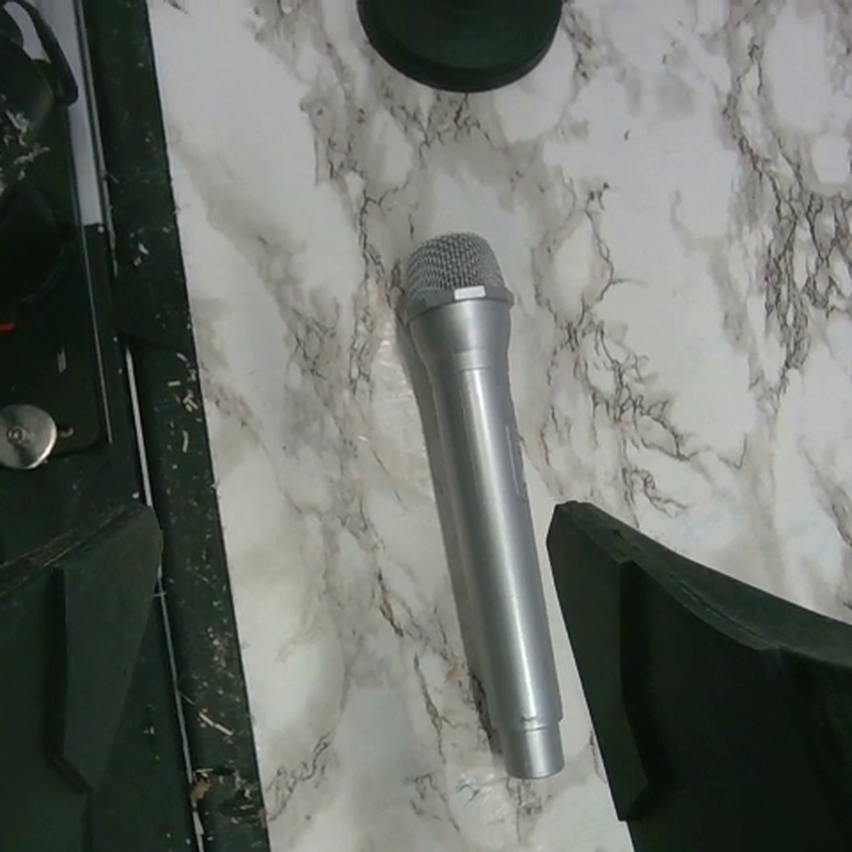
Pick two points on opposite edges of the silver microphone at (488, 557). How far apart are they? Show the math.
True size ≈ 23.0 cm
Edges: (449, 234), (515, 775)
Apparent size = √((515 - 449)² + (775 - 234)²) = 545 px
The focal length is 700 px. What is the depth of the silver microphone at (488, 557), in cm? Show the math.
Depth = focal length · true size / apparent size = 700 · 23.0 / 545 = 29.5 cm
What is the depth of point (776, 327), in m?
0.356
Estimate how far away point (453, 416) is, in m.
0.301
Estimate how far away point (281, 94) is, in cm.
35.9
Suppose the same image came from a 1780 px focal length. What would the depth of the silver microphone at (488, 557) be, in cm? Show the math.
Depth = focal length · true size / apparent size = 1780 · 23.0 / 545 = 75.1 cm
